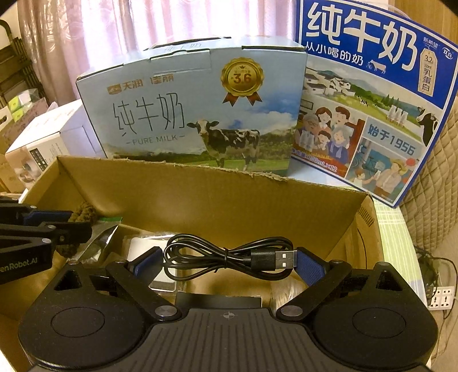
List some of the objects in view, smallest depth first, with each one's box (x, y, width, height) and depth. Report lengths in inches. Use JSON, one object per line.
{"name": "open cardboard box", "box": [0, 157, 383, 215], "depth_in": 7.4}
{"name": "silver plastic packet", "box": [69, 217, 53, 48], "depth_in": 8.1}
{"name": "white packaged item", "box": [124, 234, 61, 62], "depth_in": 8.6}
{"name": "white cardboard box", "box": [76, 37, 231, 138], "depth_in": 8.9}

